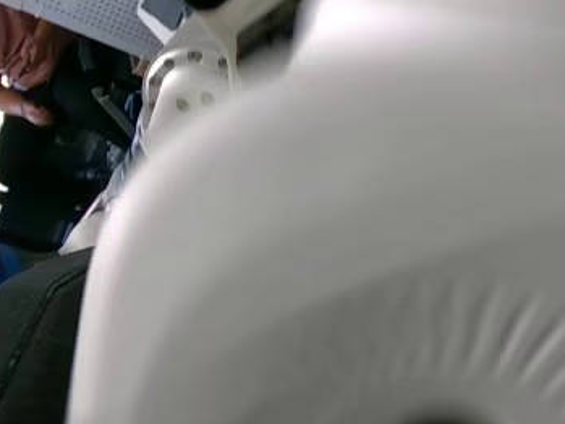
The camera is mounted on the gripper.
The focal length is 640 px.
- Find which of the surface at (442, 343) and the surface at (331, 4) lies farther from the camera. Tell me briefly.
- The surface at (331, 4) is more distant.
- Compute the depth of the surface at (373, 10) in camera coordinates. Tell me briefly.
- It's roughly 73 mm from the lens.
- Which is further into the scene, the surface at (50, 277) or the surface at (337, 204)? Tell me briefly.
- My answer is the surface at (50, 277).
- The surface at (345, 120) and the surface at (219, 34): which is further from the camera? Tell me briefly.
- It would be the surface at (219, 34).
